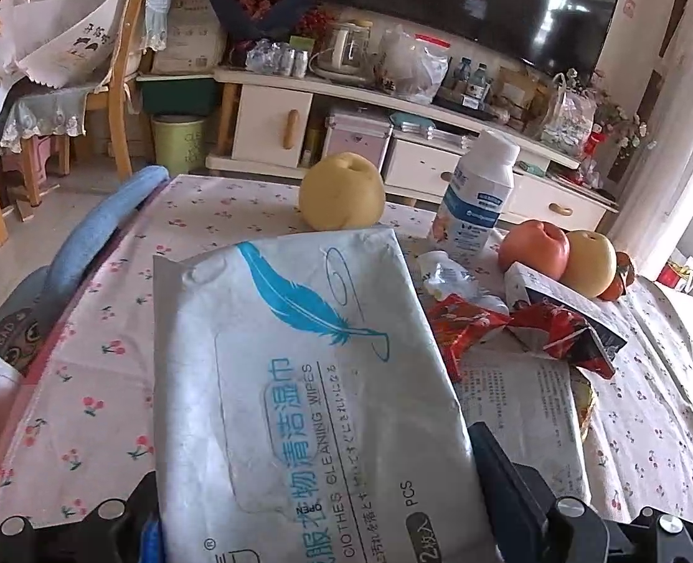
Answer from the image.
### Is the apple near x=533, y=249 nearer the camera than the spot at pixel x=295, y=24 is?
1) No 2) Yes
2

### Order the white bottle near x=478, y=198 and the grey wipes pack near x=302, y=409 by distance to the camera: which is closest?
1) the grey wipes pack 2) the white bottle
1

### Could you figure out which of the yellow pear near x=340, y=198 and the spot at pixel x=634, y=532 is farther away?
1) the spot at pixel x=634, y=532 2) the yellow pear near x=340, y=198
2

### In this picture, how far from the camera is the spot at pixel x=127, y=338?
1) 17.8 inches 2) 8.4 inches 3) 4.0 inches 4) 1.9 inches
2

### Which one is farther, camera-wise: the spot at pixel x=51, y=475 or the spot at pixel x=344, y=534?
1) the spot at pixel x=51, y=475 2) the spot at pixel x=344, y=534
1

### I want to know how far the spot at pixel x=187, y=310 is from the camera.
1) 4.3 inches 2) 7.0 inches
1

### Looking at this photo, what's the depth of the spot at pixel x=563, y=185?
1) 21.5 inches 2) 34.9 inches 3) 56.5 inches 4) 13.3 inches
3

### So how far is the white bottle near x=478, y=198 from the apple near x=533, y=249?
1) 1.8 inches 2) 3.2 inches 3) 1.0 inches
2

